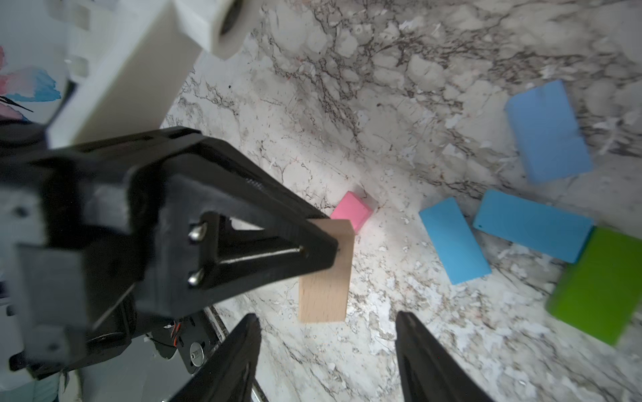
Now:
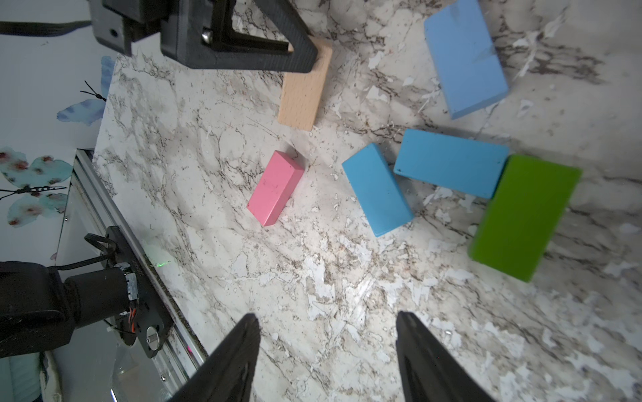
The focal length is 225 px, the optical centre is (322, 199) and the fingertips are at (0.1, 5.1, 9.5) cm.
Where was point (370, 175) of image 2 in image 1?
[449, 226]
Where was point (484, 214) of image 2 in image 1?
[563, 274]
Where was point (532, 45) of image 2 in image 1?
[612, 129]
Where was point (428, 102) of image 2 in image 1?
[505, 165]
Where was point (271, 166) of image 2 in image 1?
[342, 205]
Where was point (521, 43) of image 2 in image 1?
[601, 125]
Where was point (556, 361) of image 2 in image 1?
out of view
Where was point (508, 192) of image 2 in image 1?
[593, 260]
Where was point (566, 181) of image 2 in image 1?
out of view
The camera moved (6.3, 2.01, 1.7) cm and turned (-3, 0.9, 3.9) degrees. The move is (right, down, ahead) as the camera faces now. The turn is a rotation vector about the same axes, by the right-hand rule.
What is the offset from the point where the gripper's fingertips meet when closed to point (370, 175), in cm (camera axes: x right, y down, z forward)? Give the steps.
In image 1: (449, 226)
Lens distortion: small
With the camera's turn undone = (449, 226) rotated by (3, -0.9, -3.9) degrees = (445, 205)
Parallax in x = 445 - 370 = 75 px
Pixels from centre = 445 - 322 = 123 px
Depth = (focal length · move right - pixels from centre · move ahead) / parallax = (225 · 6.3 - 123 · 1.7) / 75 = (1417.5 - 209.1) / 75 = 1208.4 / 75 = 16.1 cm
Right of the camera = (x - centre x) · depth / focal length = (370 - 322) · 16.1 / 225 = 3.4 cm
Down from the camera = (y - centre y) · depth / focal length = (175 - 199) · 16.1 / 225 = -1.7 cm
From the fingertips = (right, down, depth) - fingertips = (3.4, -1.7, 16.1) - (0.1, 5.1, 9.5) = (3.3, -6.8, 6.6) cm
Is that point where the fingertips would close? no
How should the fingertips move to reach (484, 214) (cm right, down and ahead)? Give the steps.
In image 1: (563, 274)
Lens distortion: small
With the camera's turn undone = (563, 274) rotated by (3, -0.9, -3.9) degrees = (556, 244)
Parallax in x = 556 - 484 = 72 px
Pixels from centre = 556 - 322 = 234 px
Depth = (focal length · move right - pixels from centre · move ahead) / parallax = (225 · 6.3 - 234 · 1.7) / 72 = (1417.5 - 397.8) / 72 = 1019.7 / 72 = 14.2 cm
Right of the camera = (x - centre x) · depth / focal length = (484 - 322) · 14.2 / 225 = 10.2 cm
Down from the camera = (y - centre y) · depth / focal length = (214 - 199) · 14.2 / 225 = 0.9 cm
From the fingertips = (right, down, depth) - fingertips = (10.2, 0.9, 14.2) - (0.1, 5.1, 9.5) = (10.1, -4.2, 4.7) cm
Is that point where the fingertips would close? no
